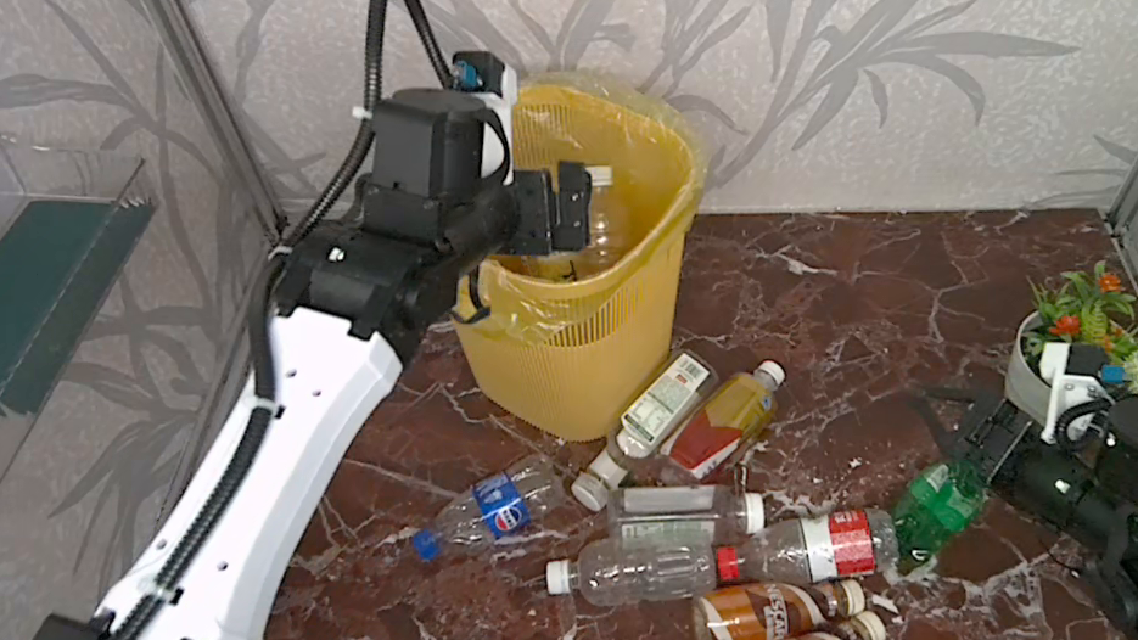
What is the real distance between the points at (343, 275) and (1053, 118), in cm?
98.0
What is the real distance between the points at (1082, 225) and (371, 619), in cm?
101.7
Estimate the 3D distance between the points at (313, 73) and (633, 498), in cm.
64.4
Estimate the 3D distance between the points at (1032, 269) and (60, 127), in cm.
112.0
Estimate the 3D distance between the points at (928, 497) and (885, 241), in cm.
39.8
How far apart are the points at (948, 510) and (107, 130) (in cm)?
95.6
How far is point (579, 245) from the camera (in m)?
0.679
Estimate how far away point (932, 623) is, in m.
0.881
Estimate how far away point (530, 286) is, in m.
0.772
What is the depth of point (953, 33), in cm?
105.9
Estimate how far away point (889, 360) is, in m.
1.084
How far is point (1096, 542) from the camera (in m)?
0.670
